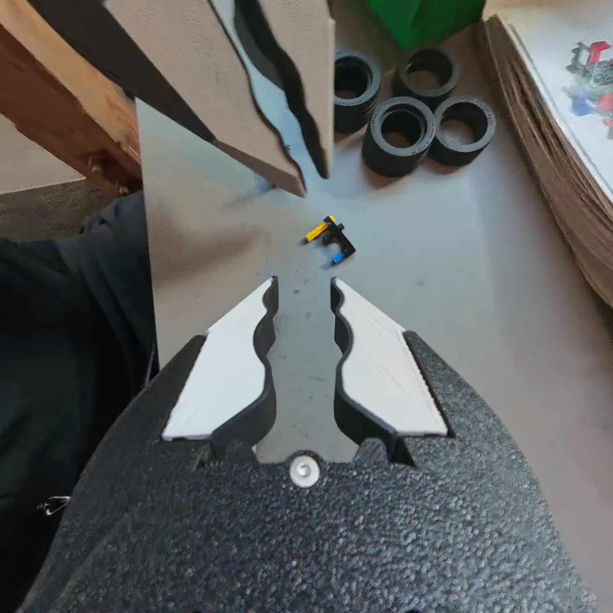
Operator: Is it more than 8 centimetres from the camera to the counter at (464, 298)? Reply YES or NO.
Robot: YES.
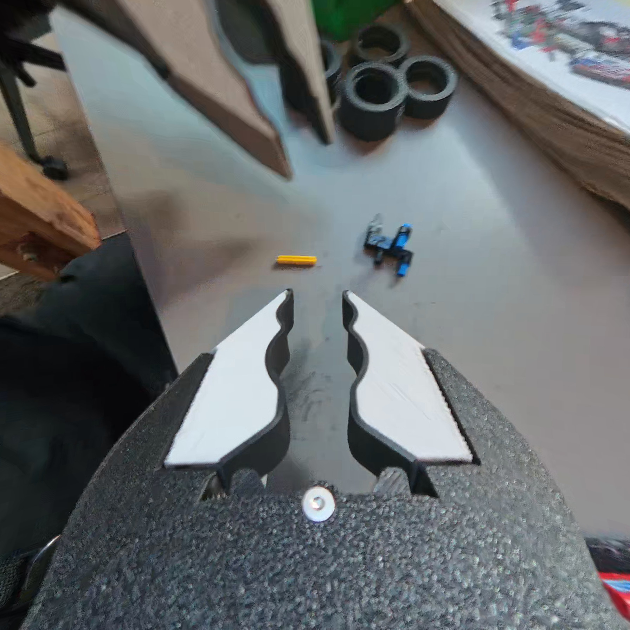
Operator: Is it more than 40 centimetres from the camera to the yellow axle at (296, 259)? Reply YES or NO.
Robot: NO.
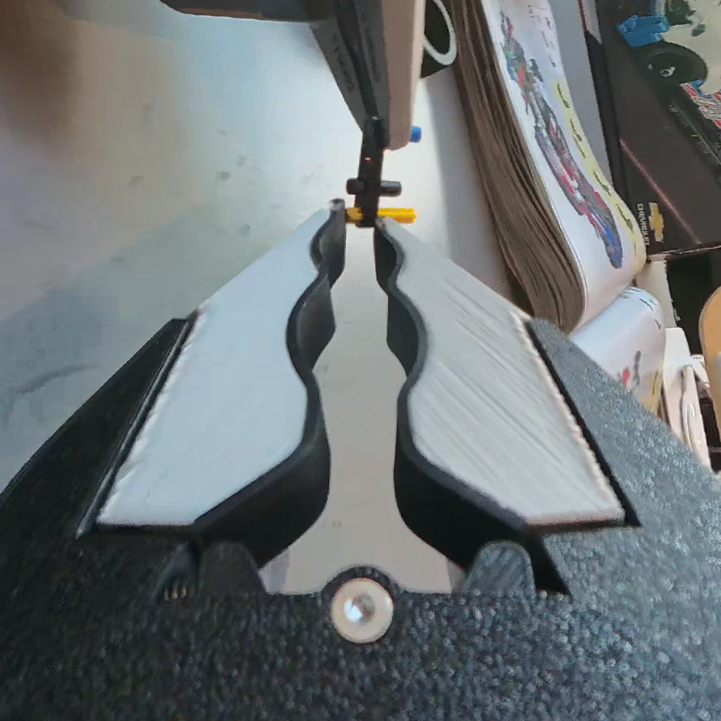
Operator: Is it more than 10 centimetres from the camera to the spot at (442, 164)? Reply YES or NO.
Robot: YES.
